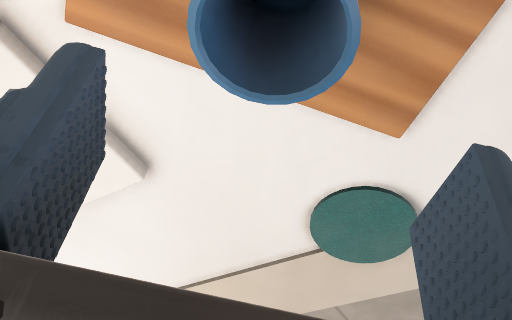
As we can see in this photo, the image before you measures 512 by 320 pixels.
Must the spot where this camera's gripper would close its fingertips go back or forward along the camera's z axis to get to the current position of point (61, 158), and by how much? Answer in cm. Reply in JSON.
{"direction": "back", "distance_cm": 3.2}

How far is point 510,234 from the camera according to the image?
3.96 inches

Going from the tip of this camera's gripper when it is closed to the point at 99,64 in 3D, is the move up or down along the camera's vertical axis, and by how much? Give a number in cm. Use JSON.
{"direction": "up", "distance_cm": 2.0}

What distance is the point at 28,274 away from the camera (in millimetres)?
63

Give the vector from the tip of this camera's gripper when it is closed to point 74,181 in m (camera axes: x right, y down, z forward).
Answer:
(-0.049, 0.008, -0.019)

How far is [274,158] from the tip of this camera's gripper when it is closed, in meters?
0.274

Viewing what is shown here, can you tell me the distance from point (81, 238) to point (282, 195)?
234 millimetres

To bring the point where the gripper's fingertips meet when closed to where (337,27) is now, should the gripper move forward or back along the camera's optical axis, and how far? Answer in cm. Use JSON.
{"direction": "forward", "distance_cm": 11.4}

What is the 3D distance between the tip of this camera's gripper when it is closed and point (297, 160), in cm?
27.4

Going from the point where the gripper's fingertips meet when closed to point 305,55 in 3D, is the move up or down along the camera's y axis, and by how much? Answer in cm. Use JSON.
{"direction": "up", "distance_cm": 5.4}

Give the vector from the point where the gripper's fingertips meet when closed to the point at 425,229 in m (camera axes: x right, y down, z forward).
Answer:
(0.043, 0.023, 0.006)

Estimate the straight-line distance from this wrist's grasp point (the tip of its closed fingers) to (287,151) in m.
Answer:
0.268

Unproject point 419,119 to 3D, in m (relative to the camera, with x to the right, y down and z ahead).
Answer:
(0.125, -0.031, 0.362)

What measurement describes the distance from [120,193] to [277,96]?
0.266 m

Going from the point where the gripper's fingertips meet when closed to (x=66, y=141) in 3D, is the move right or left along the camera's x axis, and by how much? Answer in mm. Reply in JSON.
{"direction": "left", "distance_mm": 46}

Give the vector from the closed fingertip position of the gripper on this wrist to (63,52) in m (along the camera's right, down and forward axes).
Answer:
(-0.050, -0.022, -0.023)

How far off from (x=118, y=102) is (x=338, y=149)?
0.183 meters

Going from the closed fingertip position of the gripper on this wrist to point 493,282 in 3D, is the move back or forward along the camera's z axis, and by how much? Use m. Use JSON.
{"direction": "back", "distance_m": 0.031}

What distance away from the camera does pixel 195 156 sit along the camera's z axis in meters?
0.413

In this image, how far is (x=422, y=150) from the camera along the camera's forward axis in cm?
38.3
